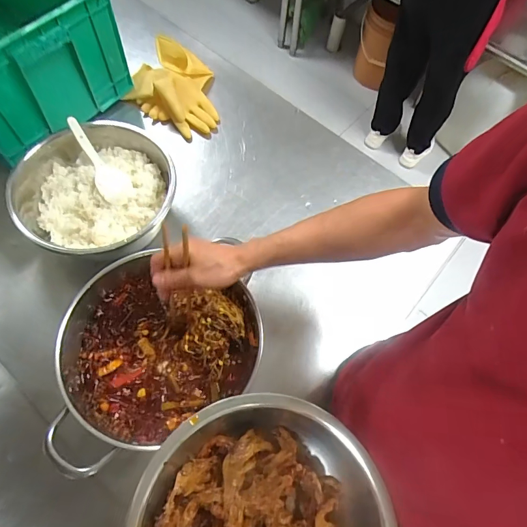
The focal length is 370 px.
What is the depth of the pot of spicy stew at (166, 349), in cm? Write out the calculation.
Opposite edges: (153, 248), (153, 451)
Physical span ≈ 31.6 cm
Span in pixels = 451 - 248 = 203 px
Depth = focal length · physical span / span in pixels = 370 · 31.6 / 203 = 57.6 cm
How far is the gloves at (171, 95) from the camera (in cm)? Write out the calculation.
Opposite edges: (132, 75), (217, 129)
Physical span ≈ 23.0 cm
Span in pixels = √((217 - 132)² + (129 - 75)²) = 101 px
Depth = focal length · physical span / span in pixels = 370 · 23.0 / 101 = 84.3 cm
